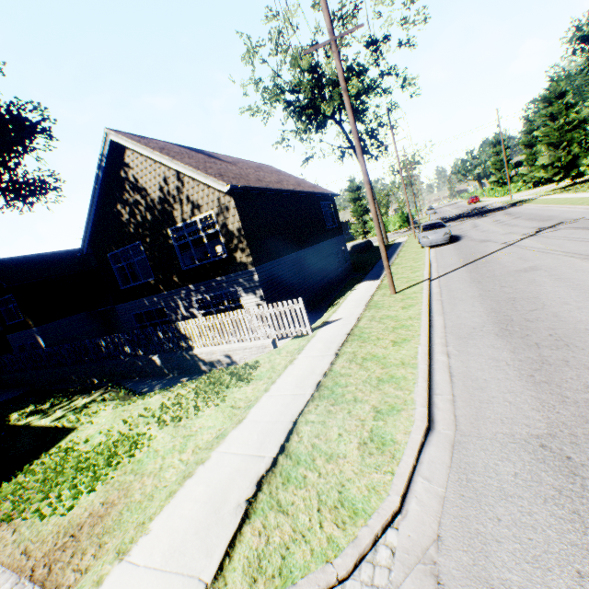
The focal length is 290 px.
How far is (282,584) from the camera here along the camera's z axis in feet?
8.89

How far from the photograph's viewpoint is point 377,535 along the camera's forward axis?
2.93 meters

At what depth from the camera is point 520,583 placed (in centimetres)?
231

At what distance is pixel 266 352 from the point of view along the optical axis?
9961 millimetres

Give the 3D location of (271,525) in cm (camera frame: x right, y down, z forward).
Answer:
(-26, 261, 332)

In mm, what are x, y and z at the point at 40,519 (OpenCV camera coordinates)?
(-4029, 3576, 4680)

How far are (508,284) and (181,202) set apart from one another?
13030mm

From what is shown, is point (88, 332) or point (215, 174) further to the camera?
point (88, 332)

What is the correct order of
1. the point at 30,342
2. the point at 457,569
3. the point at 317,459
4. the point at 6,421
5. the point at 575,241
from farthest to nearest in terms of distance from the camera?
the point at 30,342
the point at 575,241
the point at 6,421
the point at 317,459
the point at 457,569

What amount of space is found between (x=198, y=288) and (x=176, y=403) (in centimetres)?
775

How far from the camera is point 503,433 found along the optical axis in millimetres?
3768

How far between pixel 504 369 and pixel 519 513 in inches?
110

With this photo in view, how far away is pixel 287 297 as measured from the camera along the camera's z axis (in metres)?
14.9

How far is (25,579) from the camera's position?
146 inches

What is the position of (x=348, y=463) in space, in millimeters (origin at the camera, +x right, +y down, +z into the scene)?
(708, 2222, 3875)

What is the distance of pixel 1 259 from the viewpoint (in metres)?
22.7

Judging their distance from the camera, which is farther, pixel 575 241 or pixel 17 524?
pixel 575 241

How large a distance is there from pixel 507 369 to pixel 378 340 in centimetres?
285

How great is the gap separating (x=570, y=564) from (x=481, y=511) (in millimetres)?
664

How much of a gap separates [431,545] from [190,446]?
4263 mm

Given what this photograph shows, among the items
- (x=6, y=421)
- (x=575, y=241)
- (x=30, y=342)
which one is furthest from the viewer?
(x=30, y=342)

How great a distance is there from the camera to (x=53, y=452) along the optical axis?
682 centimetres

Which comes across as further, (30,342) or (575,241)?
(30,342)
